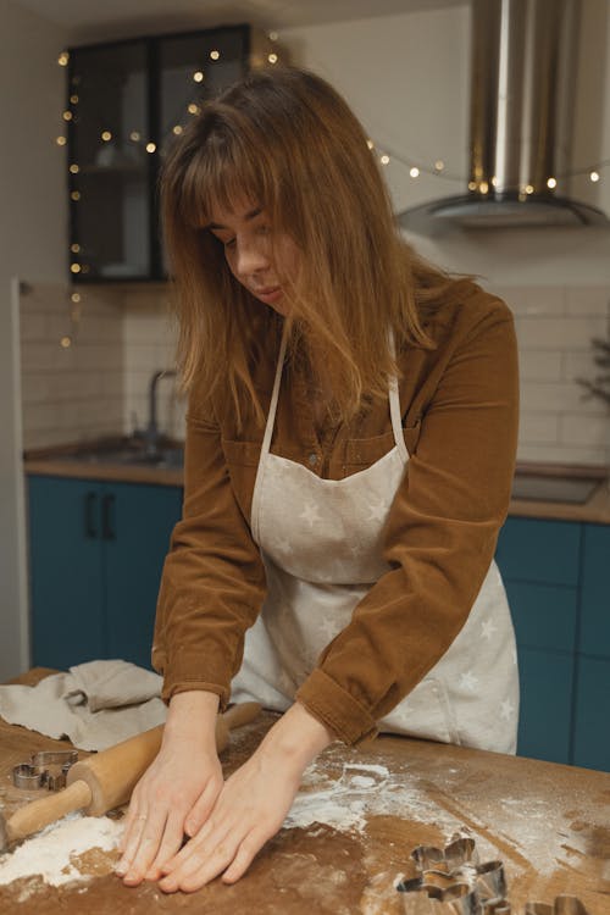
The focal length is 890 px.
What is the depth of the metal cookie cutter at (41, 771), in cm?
99.4
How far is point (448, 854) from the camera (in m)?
0.844
